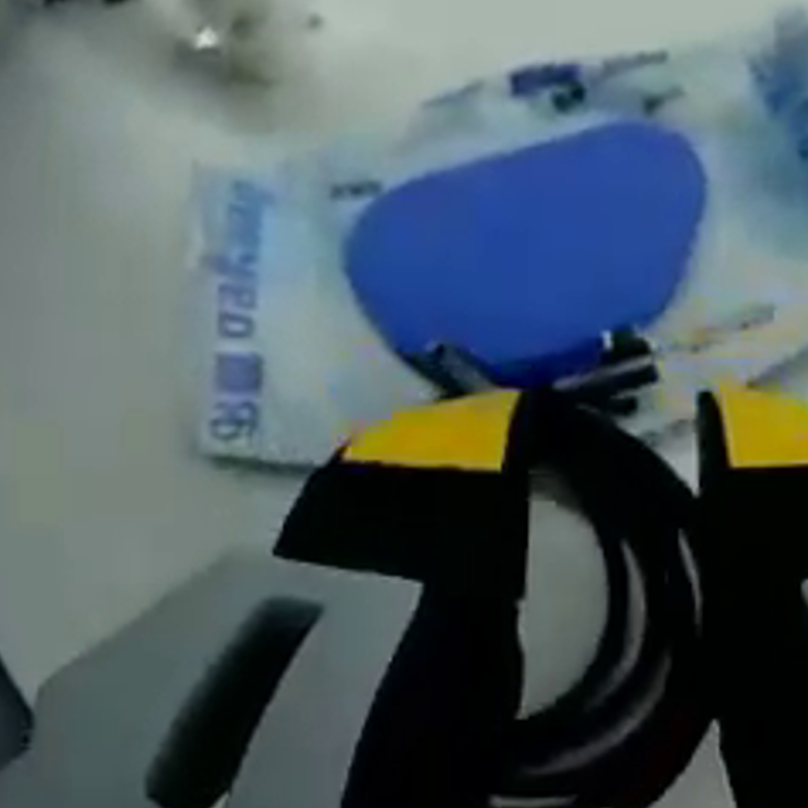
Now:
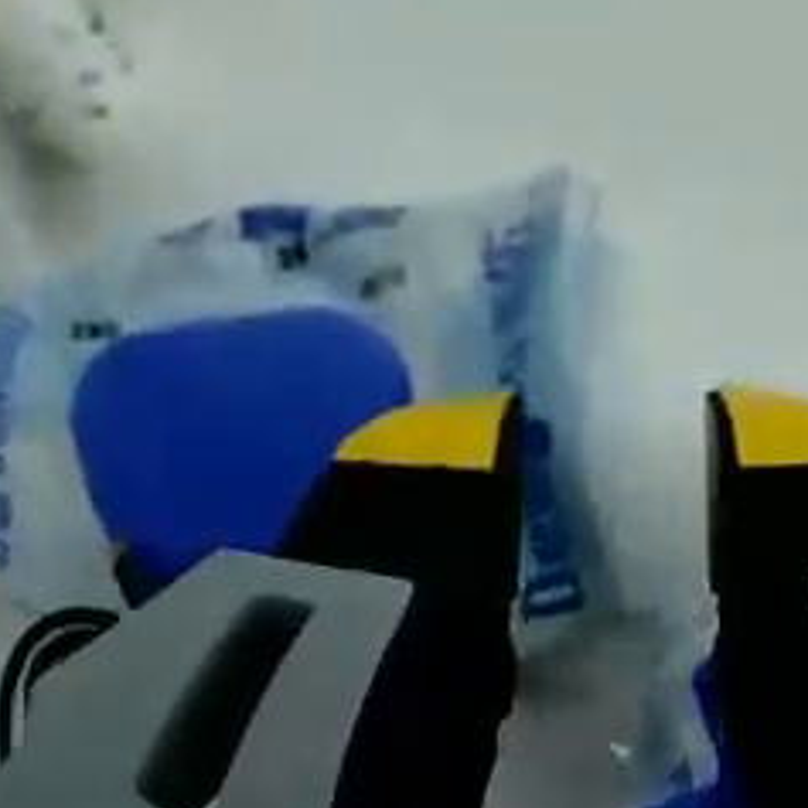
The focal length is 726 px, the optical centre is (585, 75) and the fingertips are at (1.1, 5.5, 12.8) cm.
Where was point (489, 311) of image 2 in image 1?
[764, 101]
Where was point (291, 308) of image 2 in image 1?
[577, 131]
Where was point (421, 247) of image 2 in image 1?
[691, 71]
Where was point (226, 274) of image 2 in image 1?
[495, 124]
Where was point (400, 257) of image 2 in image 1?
[675, 81]
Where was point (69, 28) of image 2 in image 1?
out of view
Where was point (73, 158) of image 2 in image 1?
[276, 68]
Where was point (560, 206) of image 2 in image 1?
out of view
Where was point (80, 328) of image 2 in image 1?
[339, 190]
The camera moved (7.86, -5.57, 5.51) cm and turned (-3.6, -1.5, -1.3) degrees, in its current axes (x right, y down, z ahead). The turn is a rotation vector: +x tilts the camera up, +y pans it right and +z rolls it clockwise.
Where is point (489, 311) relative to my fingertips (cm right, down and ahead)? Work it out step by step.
Match in image 1: (764, 101)
Lens distortion: small
Without the rotation = (764, 101) rotated by (3.6, 1.5, 1.3) degrees = (784, 60)
Shift in x = 784 - 489 = 295 px
Pixels from centre = 784 - 585 = 199 px
Depth = (focal length * move right - pixels from centre * move ahead) / shift = (726 * 7.86 - 199 * 5.51) / 295 = (5706.36 - 1096.49) / 295 = 4609.87 / 295 = 15.6 cm
Right of the camera: about -2.2 cm
Down from the camera: about 5.3 cm
Offset = (right, down, depth) - fingertips = (-2.2, 5.3, 15.6) - (1.1, 5.5, 12.8) = (-3.3, -0.2, 2.8) cm
Between the fingers? no
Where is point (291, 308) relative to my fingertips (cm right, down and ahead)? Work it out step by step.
Match in image 1: (577, 131)
Lens distortion: too large to triangulate
Depth by eye: about 16.6 cm
Right of the camera: about -7.4 cm
Down from the camera: about 5.9 cm
Offset = (right, down, depth) - fingertips = (-7.4, 5.9, 16.6) - (1.1, 5.5, 12.8) = (-8.5, 0.4, 3.8) cm
Between the fingers? no
